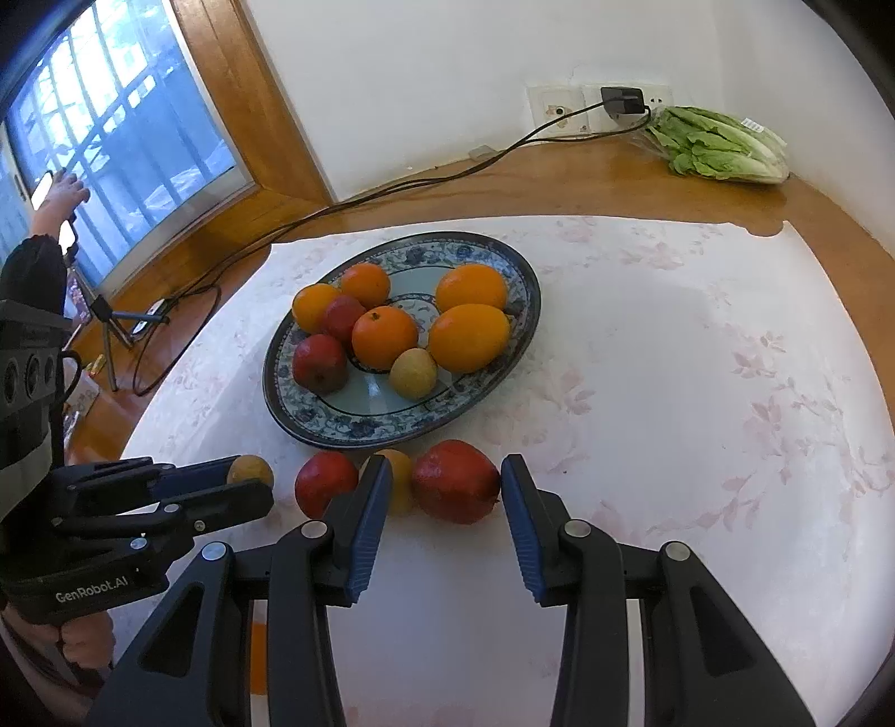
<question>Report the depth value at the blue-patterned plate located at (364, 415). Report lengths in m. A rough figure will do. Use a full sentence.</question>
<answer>The blue-patterned plate located at (364, 415) sits 0.17 m from the camera.</answer>
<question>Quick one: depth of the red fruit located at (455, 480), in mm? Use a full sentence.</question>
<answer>Along the camera's viewing axis, the red fruit located at (455, 480) is 116 mm out.</answer>
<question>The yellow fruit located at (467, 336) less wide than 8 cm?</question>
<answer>Yes.</answer>
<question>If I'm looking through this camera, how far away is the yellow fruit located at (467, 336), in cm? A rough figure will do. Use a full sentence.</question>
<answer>In camera coordinates, the yellow fruit located at (467, 336) has a depth of 15 cm.</answer>
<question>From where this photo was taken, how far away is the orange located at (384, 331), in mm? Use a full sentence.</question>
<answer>The estimated depth of the orange located at (384, 331) from the camera is 172 mm.</answer>
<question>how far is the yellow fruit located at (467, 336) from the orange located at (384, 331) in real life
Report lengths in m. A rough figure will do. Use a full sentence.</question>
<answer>The vector from the orange located at (384, 331) to the yellow fruit located at (467, 336) has a length of 0.05 m.</answer>
